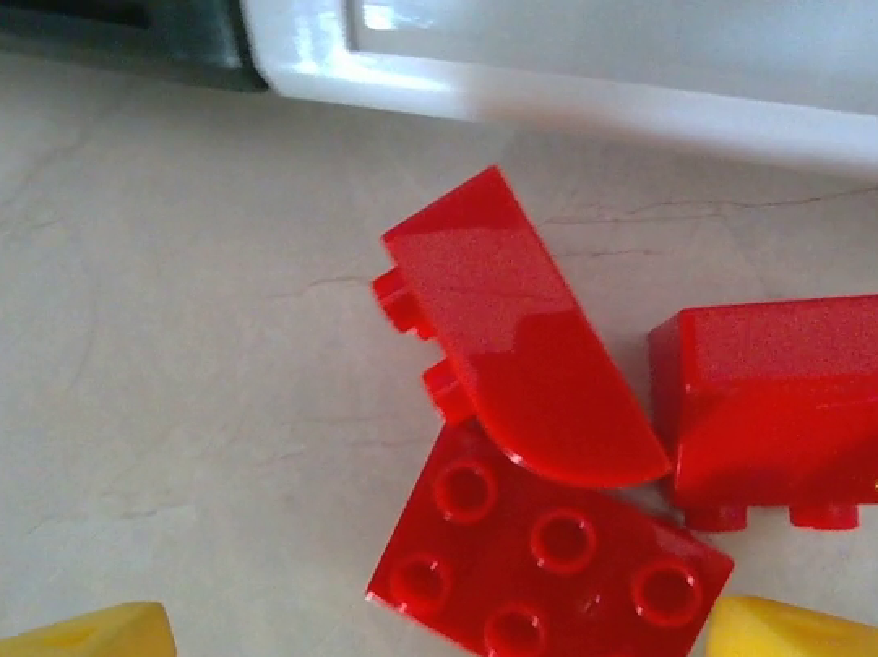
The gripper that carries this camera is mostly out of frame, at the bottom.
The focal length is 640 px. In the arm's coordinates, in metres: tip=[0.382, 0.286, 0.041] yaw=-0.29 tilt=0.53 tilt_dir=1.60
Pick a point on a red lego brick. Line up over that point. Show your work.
Red lego brick: at (580, 592)
Going straight down, the gripper lands at: (443, 618)
Error right in the picture ≈ 0.021 m
Error up in the picture ≈ 0.004 m
Picture right, in the arm's axes = (cos(yaw), sin(yaw)) = (cos(-0.29), sin(-0.29)) = (0.958, -0.286)
Picture up, in the arm's axes = (-sin(yaw), cos(yaw)) = (0.286, 0.958)
Move = error right × picture right + error up × picture up = 0.021 × (0.958, -0.286) + 0.004 × (0.286, 0.958) = (0.021, -0.002) m
Target = tip + move = (0.382, 0.286) + (0.021, -0.002) = (0.403, 0.284) m
Length of the move = √(0.021² + (-0.002)²) = 0.021 m
Lined up before moving (within 0.02 m)? 0.021 ≥ 0.02, so no
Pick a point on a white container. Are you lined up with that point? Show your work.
White container: at (825, 85)
Going straight down, the gripper lands at: (443, 618)
Error right in the picture ≈ 0.049 m
Error up in the picture ≈ 0.070 m
Picture right, in the arm's axes = (cos(yaw), sin(yaw)) = (cos(-0.29), sin(-0.29)) = (0.958, -0.286)
Picture up, in the arm's axes = (-sin(yaw), cos(yaw)) = (0.286, 0.958)
Move = error right × picture right + error up × picture up = 0.049 × (0.958, -0.286) + 0.070 × (0.286, 0.958) = (0.067, 0.053) m
Target = tip + move = (0.382, 0.286) + (0.067, 0.053) = (0.449, 0.339) m
Length of the move = √(0.067² + 0.053²) = 0.085 m
Lined up (within 0.02 m)? 0.085 ≥ 0.02, so no
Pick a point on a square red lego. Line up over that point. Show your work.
Square red lego: at (799, 404)
Going straight down, the gripper lands at: (443, 618)
Error right in the picture ≈ 0.048 m
Error up in the picture ≈ 0.032 m
Picture right, in the arm's axes = (cos(yaw), sin(yaw)) = (cos(-0.29), sin(-0.29)) = (0.958, -0.286)
Picture up, in the arm's axes = (-sin(yaw), cos(yaw)) = (0.286, 0.958)
Move = error right × picture right + error up × picture up = 0.048 × (0.958, -0.286) + 0.032 × (0.286, 0.958) = (0.055, 0.017) m
Target = tip + move = (0.382, 0.286) + (0.055, 0.017) = (0.437, 0.303) m
Length of the move = √(0.055² + 0.017²) = 0.058 m
Lined up before moving (within 0.02 m)? 0.058 ≥ 0.02, so no
